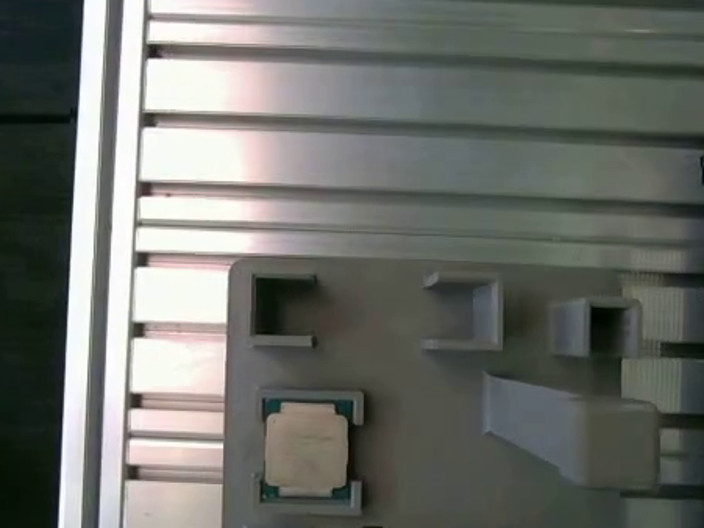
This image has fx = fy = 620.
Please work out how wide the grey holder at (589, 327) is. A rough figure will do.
~4 centimeters
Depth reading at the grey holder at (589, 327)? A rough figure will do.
~31 centimeters
